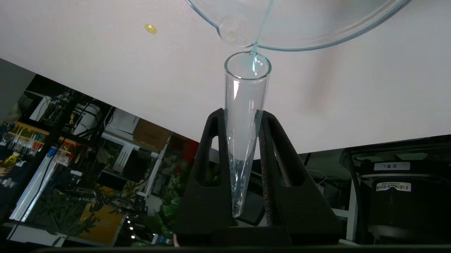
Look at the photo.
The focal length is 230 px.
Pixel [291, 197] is 108 millimeters above the tabletop.
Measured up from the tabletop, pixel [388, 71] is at 0 millimeters.
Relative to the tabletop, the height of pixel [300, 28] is 33 millimeters.
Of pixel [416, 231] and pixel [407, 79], pixel [416, 231] is higher.
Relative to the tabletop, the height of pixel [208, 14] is 41 millimeters.
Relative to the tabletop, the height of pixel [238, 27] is 37 millimeters.
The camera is 119 millimeters above the tabletop.
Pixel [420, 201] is 44 millimeters above the tabletop.
